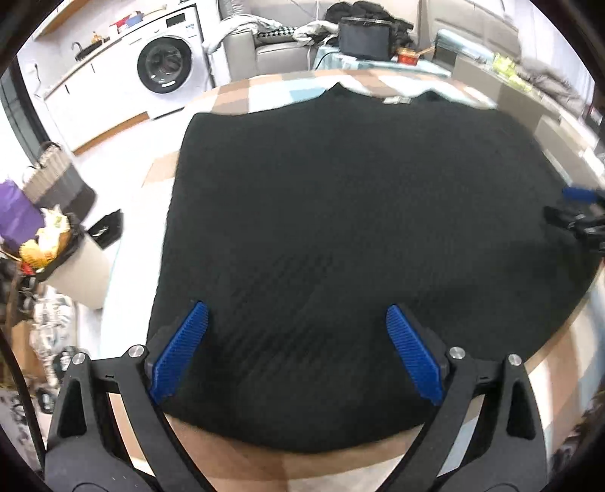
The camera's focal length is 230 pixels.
Say how far the shirt at [352, 242] is from point [309, 439].
=> approximately 12.5 cm
I'd like the distance from the camera to the shirt at [352, 242].
=> approximately 15.4 cm
Which one's further back, point [433, 202] or point [334, 328]?
=> point [433, 202]
Which is the more distant of point [394, 291] and point [309, 439]?
=> point [394, 291]
